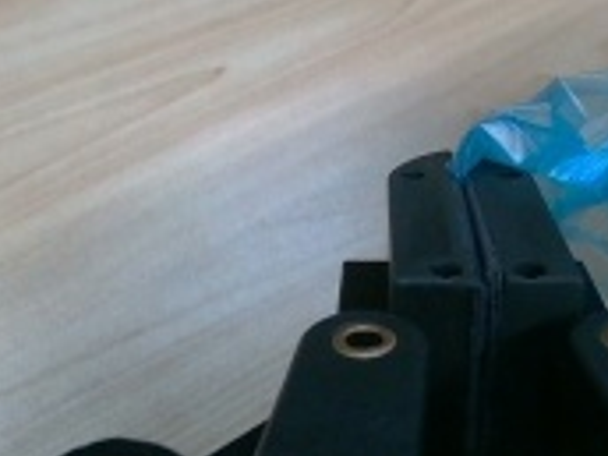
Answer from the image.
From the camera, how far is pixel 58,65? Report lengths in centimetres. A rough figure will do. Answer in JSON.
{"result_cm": 25}
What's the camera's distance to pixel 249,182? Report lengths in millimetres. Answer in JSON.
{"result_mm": 245}
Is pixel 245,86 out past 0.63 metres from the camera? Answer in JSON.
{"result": false}
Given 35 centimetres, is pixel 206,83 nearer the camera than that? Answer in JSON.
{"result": true}
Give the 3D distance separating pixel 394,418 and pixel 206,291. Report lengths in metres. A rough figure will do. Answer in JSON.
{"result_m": 0.16}
